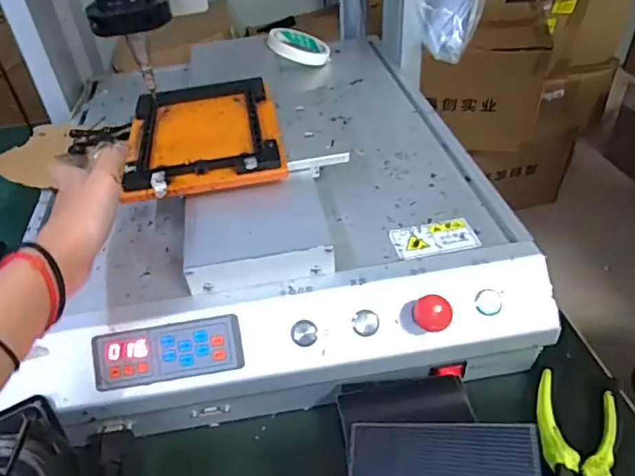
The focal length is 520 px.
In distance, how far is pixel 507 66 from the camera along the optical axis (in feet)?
4.798

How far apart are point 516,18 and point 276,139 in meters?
1.421

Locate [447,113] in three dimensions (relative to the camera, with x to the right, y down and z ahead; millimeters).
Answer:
(384, -368, 1589)

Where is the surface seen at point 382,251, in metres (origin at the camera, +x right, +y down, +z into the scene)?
(0.055, 0.012, 0.449)

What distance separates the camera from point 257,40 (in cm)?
75.4

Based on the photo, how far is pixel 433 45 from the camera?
0.681m

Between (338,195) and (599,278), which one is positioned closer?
(338,195)

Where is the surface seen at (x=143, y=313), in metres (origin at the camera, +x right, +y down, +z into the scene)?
(-0.141, 0.062, 0.410)

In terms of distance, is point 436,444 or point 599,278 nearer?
point 436,444

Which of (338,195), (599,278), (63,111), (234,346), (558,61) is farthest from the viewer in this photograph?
(558,61)

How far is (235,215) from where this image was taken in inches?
17.62

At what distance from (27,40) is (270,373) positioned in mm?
521

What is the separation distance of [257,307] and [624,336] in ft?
4.726

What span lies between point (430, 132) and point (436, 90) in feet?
3.338

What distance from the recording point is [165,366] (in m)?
0.399

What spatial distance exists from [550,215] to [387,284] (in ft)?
5.314

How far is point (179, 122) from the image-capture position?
55.7 centimetres

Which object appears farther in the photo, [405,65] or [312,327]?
[405,65]

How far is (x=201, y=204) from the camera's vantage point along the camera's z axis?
455 millimetres

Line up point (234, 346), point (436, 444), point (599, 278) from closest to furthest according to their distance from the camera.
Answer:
1. point (436, 444)
2. point (234, 346)
3. point (599, 278)

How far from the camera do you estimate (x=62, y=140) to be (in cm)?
64.0

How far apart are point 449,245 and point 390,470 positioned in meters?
0.212

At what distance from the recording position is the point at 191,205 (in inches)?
18.01
